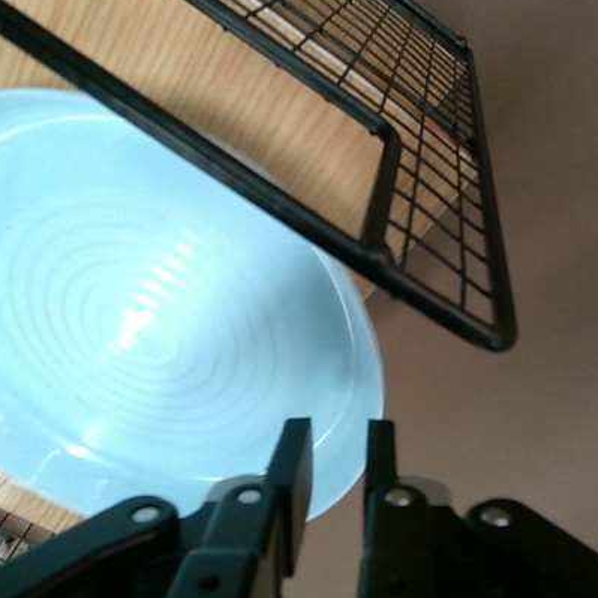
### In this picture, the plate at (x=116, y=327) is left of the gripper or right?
left

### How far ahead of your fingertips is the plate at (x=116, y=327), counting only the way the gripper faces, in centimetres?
3.8

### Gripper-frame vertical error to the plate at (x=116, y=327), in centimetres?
up: 2.8

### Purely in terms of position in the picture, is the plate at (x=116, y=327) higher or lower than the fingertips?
higher

